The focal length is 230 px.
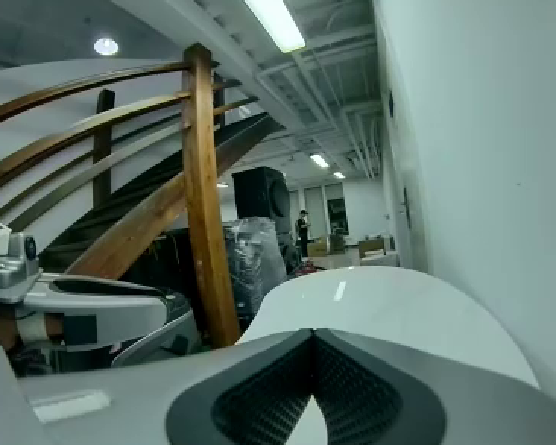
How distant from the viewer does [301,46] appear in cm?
132.9

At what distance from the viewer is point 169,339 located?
935 millimetres

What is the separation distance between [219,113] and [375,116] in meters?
1.872

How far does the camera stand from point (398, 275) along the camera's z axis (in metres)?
0.694

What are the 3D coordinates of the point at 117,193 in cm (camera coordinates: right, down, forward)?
(-144.7, -25.5, 192.7)

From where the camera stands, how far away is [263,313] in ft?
2.043

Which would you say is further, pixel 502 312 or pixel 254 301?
pixel 254 301

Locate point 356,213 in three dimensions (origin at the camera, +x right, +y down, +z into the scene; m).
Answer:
(1.371, -0.163, 3.902)

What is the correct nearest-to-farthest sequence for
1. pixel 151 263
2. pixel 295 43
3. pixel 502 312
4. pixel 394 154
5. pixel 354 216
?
pixel 502 312
pixel 295 43
pixel 151 263
pixel 394 154
pixel 354 216

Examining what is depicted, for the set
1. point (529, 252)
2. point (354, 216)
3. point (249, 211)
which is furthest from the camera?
point (354, 216)

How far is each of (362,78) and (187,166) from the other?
1.797m

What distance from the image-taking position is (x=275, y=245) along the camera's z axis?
2063 mm

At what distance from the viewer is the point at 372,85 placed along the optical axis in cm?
202.7

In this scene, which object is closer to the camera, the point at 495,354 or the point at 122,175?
the point at 495,354

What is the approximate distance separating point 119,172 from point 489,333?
110.91 inches

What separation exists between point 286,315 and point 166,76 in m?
3.198

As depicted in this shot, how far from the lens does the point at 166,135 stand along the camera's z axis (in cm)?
115.8

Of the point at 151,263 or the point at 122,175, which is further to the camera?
the point at 122,175

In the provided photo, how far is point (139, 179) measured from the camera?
2.031m

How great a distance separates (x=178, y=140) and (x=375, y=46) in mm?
2505

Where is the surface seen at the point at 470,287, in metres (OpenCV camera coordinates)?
(0.459, 0.162, 0.431)

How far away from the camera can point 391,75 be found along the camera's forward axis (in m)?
1.158

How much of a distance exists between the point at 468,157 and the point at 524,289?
29.3 centimetres
